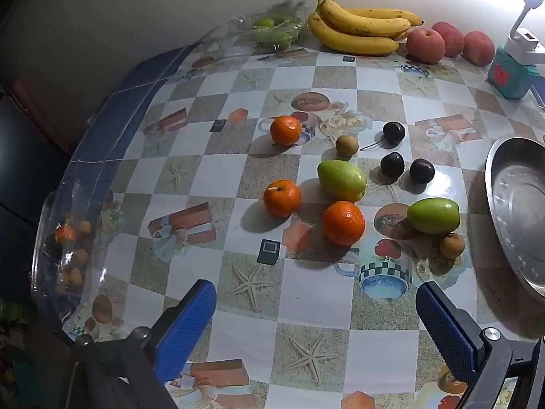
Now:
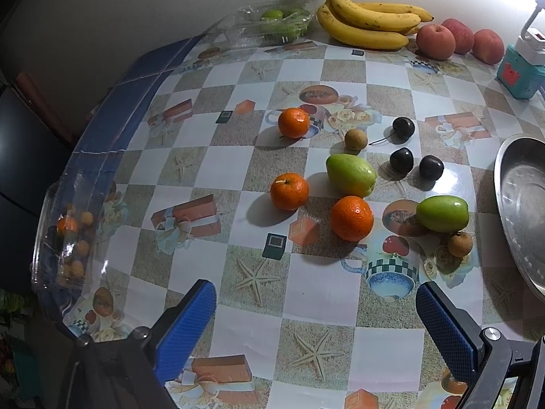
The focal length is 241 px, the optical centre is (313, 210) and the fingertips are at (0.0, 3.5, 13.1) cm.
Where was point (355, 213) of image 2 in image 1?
[347, 218]
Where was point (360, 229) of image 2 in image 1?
[352, 234]
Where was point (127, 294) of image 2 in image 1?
[126, 302]
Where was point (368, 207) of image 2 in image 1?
[359, 212]
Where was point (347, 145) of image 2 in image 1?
[338, 151]
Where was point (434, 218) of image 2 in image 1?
[426, 220]
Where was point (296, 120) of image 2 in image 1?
[288, 128]
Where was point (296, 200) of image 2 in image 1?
[289, 207]
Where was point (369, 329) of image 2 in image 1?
[363, 332]
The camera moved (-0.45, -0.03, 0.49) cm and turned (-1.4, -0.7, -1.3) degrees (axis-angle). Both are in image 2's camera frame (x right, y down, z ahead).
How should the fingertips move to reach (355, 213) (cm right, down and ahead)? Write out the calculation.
In image 1: (347, 218)
Lens distortion: small
Corrected for the turn = (347, 218) rotated by (1.4, 0.7, 1.3) degrees = (350, 213)
Shift in x = 350 - 355 = -5 px, too small to triangulate
Estimated depth ≈ 20.2 cm
Right of the camera = (x - centre x) · depth / focal length = (355 - 313) · 20.2 / 241 = 3.5 cm
Down from the camera = (y - centre y) · depth / focal length = (213 - 210) · 20.2 / 241 = 0.3 cm
From the fingertips = (right, down, depth) - fingertips = (3.5, 0.3, 20.2) - (0.0, 3.5, 13.1) = (3.5, -3.2, 7.1) cm
Between the fingers? no
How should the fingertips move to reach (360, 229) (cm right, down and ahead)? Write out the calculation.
In image 1: (352, 234)
Lens distortion: small
Corrected for the turn = (352, 234) rotated by (1.4, 0.7, 1.3) degrees = (354, 229)
Shift in x = 354 - 360 = -6 px, too small to triangulate
Estimated depth ≈ 20.2 cm
Right of the camera = (x - centre x) · depth / focal length = (360 - 313) · 20.2 / 241 = 3.9 cm
Down from the camera = (y - centre y) · depth / focal length = (229 - 210) · 20.2 / 241 = 1.6 cm
From the fingertips = (right, down, depth) - fingertips = (3.9, 1.6, 20.2) - (0.0, 3.5, 13.1) = (3.9, -1.9, 7.1) cm
Between the fingers? no
